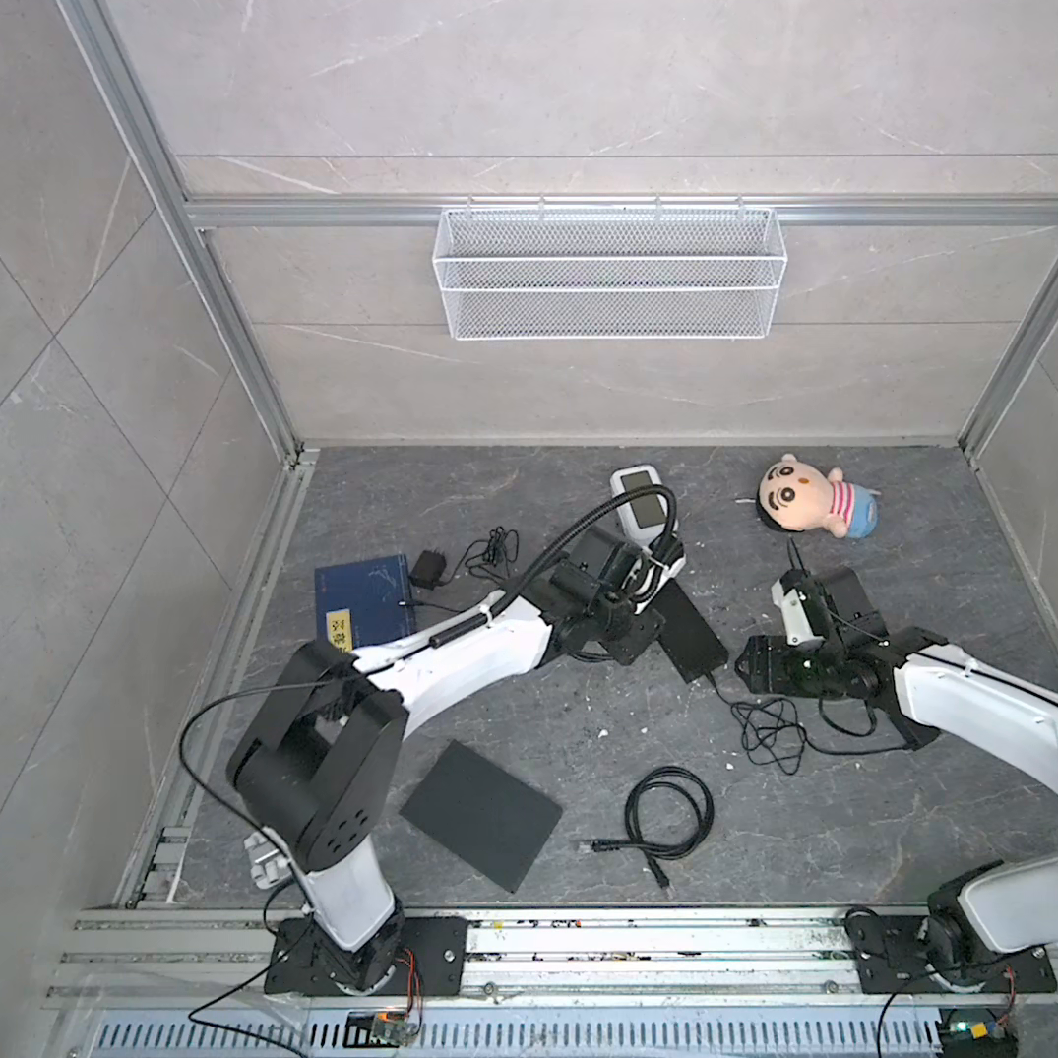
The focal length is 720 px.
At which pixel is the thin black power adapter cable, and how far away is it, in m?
(773, 734), 0.900 m
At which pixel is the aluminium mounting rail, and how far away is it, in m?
(108, 957), 0.757 m
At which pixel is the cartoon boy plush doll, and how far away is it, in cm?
(796, 494), 105.4 cm
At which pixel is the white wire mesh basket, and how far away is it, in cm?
(698, 280), 90.4 cm
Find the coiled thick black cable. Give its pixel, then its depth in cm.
(673, 775), 87.3 cm
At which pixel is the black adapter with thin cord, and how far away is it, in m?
(491, 559), 1.073 m
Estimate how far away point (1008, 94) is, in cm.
85.3
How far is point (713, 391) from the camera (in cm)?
118.6
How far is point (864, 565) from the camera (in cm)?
108.0
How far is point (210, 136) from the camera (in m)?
0.877
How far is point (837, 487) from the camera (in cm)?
108.7
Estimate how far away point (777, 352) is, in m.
1.130
